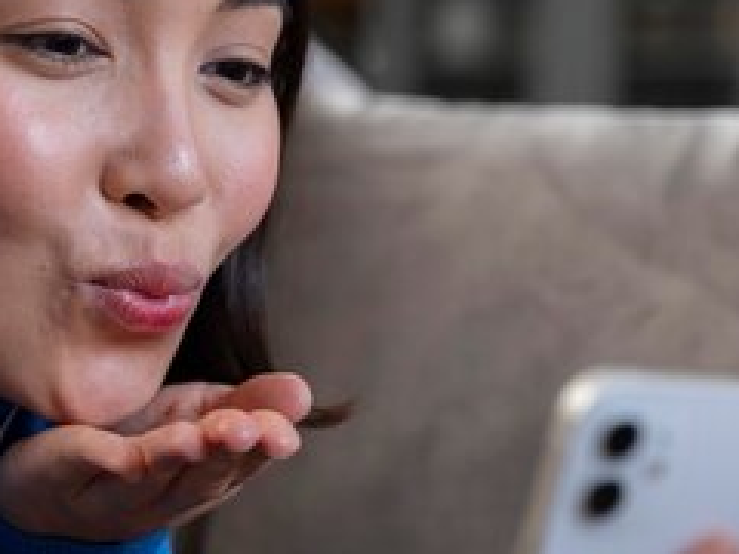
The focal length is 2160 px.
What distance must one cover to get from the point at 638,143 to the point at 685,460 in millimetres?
757

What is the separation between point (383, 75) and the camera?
5.65 meters

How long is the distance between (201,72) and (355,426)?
1.31 feet

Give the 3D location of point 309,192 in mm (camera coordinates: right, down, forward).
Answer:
(-37, -52, 1333)

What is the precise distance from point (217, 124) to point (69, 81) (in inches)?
2.9

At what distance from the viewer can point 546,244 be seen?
1.24 meters

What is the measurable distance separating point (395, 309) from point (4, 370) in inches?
18.1

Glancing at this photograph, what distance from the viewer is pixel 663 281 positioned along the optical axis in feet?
3.93

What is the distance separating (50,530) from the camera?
3.04 ft

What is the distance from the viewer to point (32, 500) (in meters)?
0.90

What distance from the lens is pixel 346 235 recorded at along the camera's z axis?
1.30 meters

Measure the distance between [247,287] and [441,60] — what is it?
15.5 ft

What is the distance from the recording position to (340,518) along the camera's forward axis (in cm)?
120

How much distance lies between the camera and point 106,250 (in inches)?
31.7

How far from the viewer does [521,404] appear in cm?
119

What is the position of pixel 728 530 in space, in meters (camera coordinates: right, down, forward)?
(0.09, 0.06, 0.55)

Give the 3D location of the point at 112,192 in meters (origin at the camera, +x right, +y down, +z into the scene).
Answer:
(-0.10, -0.03, 0.81)

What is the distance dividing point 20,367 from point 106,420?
0.05m

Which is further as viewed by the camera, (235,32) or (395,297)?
(395,297)
